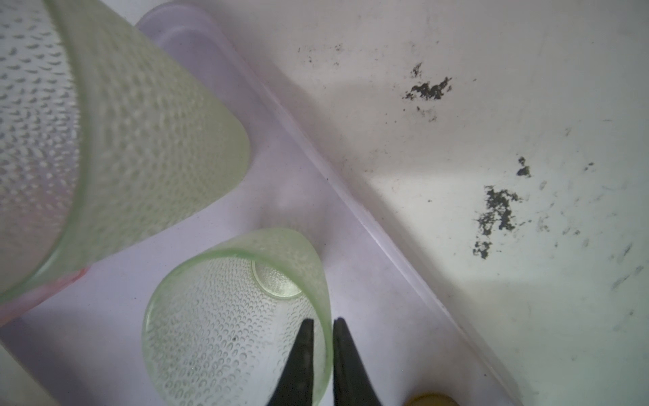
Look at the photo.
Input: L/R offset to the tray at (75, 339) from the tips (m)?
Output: left: 0.190 metres
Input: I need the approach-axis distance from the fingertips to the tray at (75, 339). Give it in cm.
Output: 5.2 centimetres
